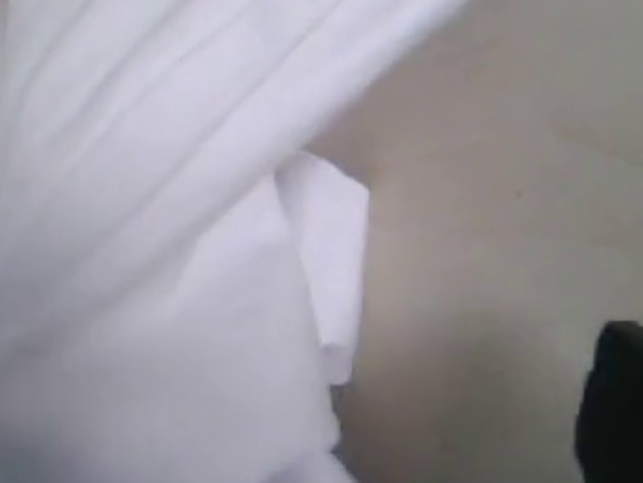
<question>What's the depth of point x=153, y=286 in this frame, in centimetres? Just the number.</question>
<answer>14.9</answer>
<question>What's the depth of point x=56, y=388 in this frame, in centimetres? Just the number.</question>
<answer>15.0</answer>
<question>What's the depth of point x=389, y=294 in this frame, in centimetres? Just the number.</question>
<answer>18.0</answer>
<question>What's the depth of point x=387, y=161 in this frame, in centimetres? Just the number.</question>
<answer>17.9</answer>
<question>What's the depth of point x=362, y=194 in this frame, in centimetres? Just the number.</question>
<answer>18.2</answer>
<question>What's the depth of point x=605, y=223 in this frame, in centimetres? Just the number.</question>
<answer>14.4</answer>
